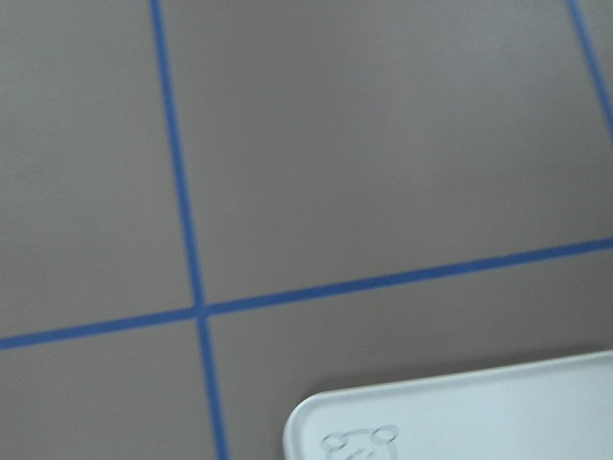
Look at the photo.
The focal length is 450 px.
Q1. Estimate how far from the lens pixel x=71, y=260 is. No need to be exact.
A1. 39 cm.

Q2. Looking at this photo, is pixel x=287, y=400 farther from the camera than pixel x=140, y=33? Write 1 for yes and 0 for no.
A2. 0

Q3. Tell me the distance from the camera to pixel x=11, y=346. No need to be exact.
A3. 38 cm.

